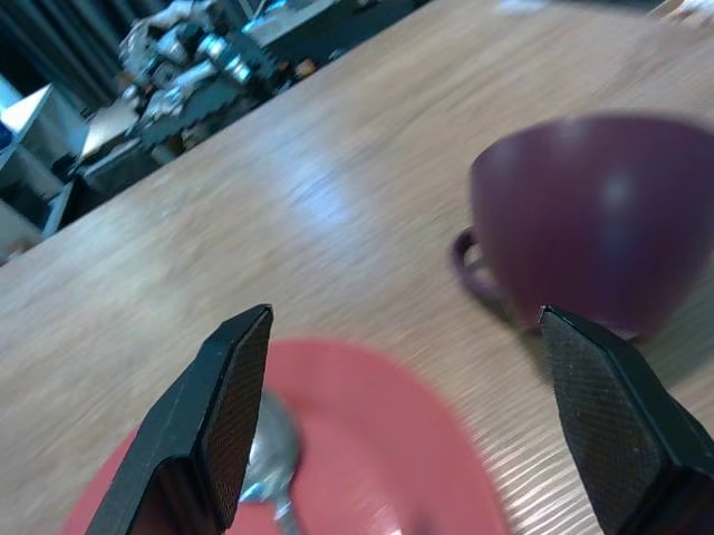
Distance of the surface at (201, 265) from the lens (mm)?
Approximately 329 millimetres.

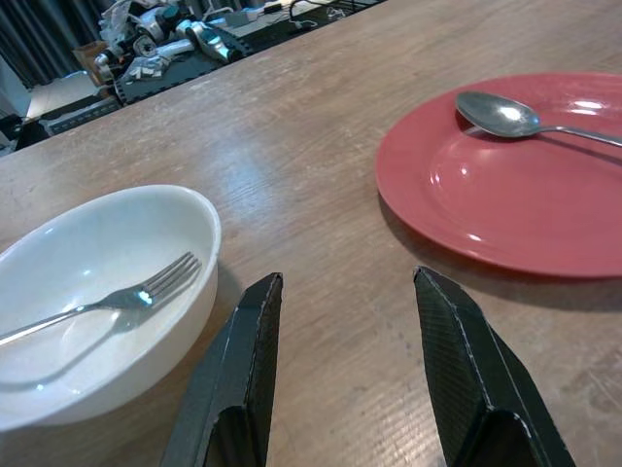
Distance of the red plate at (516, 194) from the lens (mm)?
Approximately 234 millimetres.

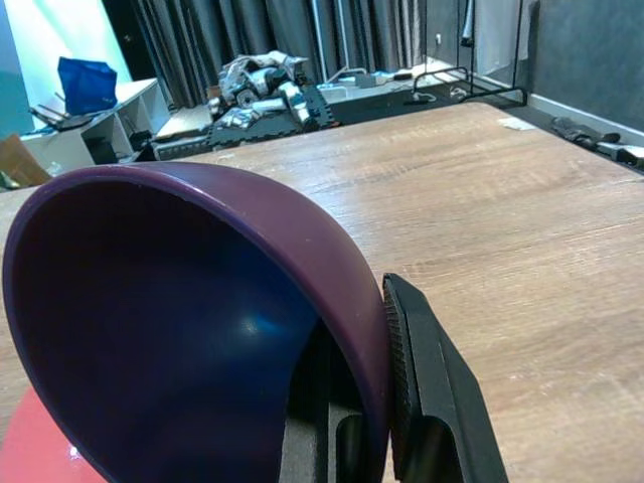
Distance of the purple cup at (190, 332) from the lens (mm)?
Approximately 136 millimetres.

